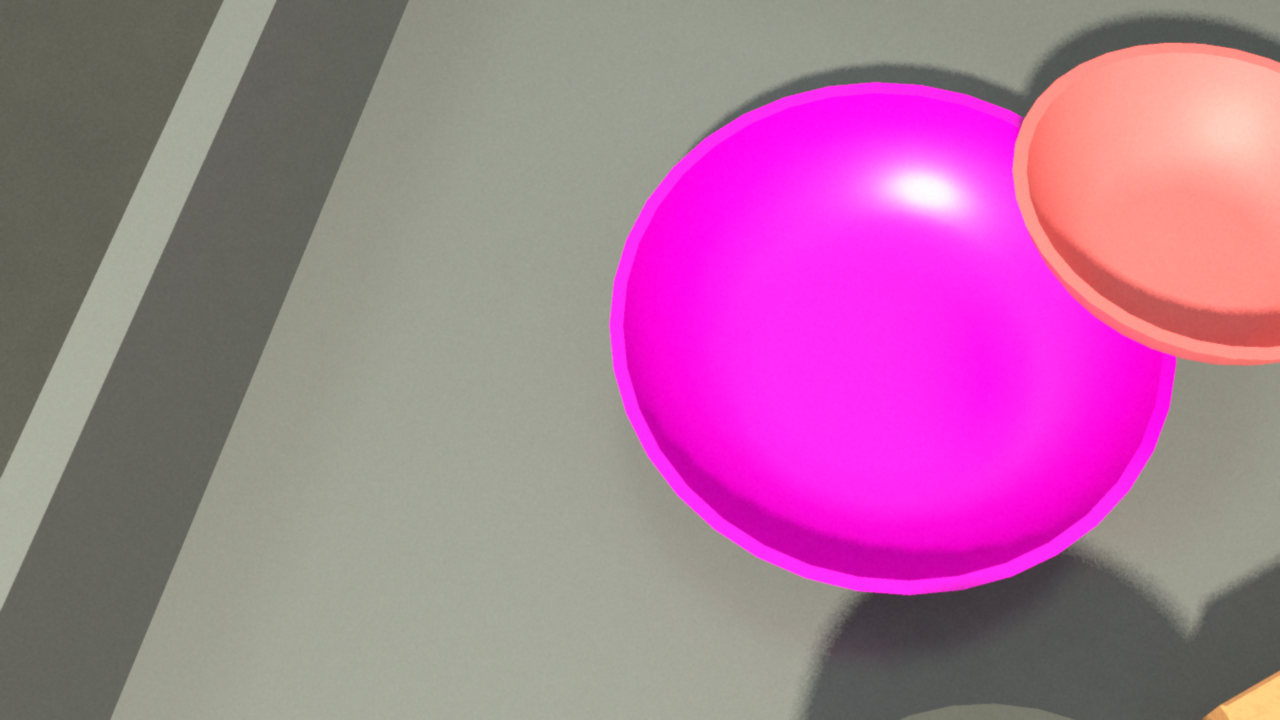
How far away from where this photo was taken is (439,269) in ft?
1.378

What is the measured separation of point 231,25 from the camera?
0.364 meters

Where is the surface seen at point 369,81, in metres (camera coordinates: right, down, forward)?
(-0.069, -0.071, 0.438)

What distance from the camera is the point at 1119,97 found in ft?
1.268

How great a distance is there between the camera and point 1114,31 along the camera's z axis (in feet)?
1.456

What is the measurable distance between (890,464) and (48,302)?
20.8 cm

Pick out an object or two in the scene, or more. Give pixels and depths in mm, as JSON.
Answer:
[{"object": "bowl", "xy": [874, 347], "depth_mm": 405}]

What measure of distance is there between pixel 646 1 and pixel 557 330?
9.7 cm

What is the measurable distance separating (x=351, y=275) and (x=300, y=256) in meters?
0.014

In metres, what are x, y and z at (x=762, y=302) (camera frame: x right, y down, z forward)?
(0.029, -0.014, 0.410)

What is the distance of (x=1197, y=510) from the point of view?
1.282ft

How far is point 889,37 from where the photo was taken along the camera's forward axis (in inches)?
17.50

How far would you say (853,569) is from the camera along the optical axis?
36.6 cm

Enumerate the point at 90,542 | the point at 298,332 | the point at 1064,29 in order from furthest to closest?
the point at 1064,29
the point at 298,332
the point at 90,542

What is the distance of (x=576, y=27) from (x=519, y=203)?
54 mm

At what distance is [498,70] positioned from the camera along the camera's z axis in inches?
17.44

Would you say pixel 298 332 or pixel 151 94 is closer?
pixel 298 332

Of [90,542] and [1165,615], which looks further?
[1165,615]
